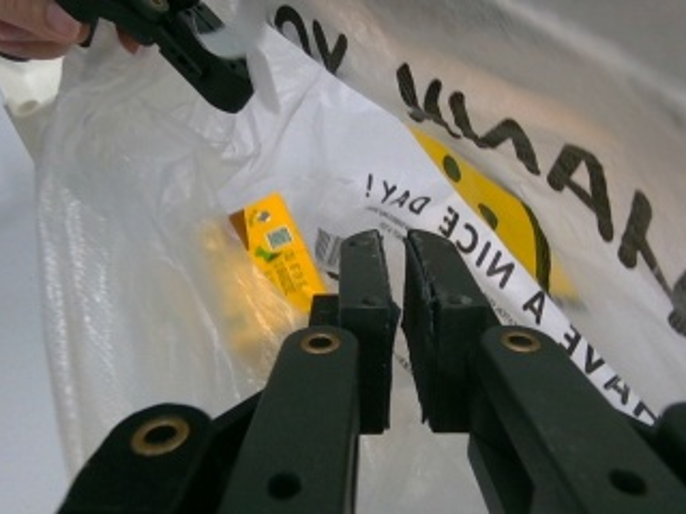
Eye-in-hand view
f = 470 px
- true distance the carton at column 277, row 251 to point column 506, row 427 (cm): 13.2
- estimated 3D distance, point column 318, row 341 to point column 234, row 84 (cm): 16.5
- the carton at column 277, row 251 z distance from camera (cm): 18.2
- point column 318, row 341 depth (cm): 7.3
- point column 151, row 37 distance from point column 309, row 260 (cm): 11.6
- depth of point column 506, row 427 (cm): 6.0
